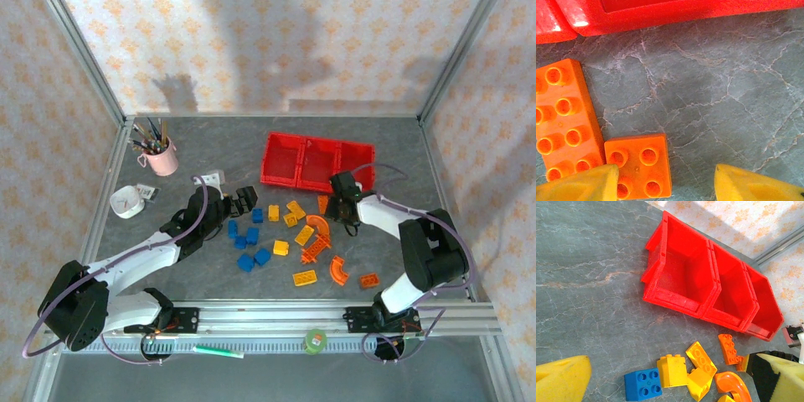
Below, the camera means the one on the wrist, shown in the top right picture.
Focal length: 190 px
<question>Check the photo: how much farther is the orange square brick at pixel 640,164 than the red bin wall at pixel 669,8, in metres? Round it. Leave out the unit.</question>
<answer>0.03</answer>
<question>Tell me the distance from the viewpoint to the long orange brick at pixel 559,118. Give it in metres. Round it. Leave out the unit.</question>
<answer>0.10</answer>
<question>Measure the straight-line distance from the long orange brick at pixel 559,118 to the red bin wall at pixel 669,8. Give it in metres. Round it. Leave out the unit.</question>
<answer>0.08</answer>
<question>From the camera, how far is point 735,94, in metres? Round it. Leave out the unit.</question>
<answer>0.10</answer>
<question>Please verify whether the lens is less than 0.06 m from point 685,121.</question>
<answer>no</answer>
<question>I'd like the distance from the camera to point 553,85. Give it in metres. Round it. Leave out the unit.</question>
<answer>0.10</answer>
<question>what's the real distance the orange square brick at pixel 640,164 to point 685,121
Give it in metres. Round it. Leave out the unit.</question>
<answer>0.03</answer>
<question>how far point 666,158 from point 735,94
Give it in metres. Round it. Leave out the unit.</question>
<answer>0.05</answer>
